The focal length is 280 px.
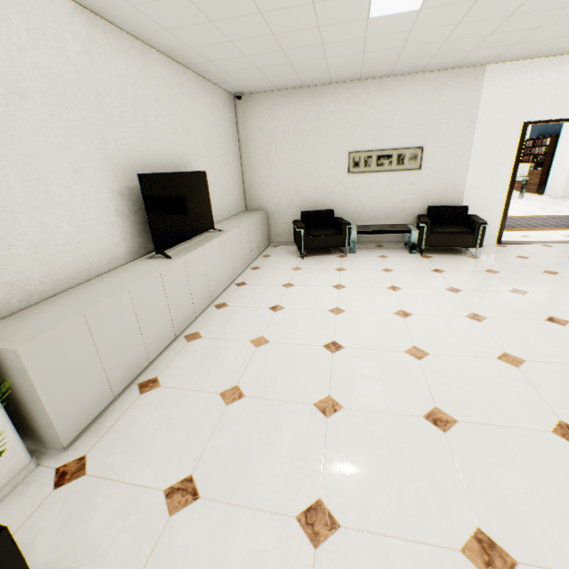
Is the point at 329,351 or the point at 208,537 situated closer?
the point at 208,537

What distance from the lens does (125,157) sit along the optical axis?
294cm

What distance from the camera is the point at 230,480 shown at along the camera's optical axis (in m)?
1.63

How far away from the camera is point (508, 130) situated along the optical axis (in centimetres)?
493

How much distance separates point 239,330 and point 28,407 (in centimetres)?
179

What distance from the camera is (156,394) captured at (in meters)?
2.30

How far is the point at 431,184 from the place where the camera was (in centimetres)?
548

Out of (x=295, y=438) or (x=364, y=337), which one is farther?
(x=364, y=337)

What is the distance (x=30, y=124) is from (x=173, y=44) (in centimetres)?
205

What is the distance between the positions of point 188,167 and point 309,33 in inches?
86.7

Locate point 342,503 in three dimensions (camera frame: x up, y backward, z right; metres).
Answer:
(-1.14, -1.48, 0.30)

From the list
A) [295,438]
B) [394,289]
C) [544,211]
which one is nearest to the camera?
[295,438]

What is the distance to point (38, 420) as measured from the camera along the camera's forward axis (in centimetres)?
178

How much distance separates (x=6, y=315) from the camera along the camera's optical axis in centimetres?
195

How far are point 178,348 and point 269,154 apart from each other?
4542 millimetres

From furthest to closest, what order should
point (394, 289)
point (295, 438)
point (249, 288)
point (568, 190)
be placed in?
point (568, 190)
point (249, 288)
point (394, 289)
point (295, 438)

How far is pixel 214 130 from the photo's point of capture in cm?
484

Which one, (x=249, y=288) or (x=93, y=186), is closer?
(x=93, y=186)

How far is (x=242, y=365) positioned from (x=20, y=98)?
8.46 ft

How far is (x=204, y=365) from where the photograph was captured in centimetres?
261

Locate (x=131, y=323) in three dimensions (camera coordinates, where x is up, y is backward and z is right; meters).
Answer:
(-0.32, -2.37, -1.28)

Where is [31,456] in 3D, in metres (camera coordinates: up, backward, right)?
(-1.07, -1.76, -1.57)

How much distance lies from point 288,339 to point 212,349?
0.77m
